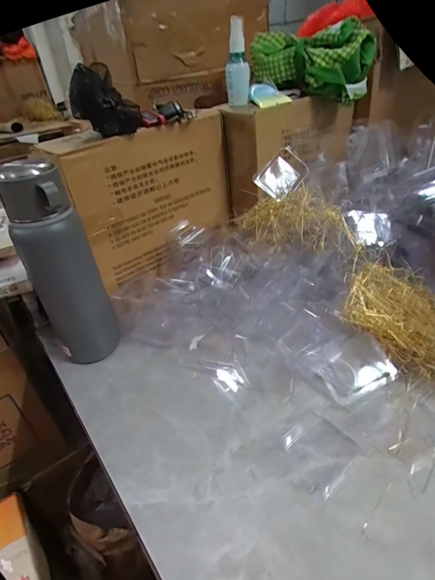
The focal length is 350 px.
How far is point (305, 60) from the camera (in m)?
0.55
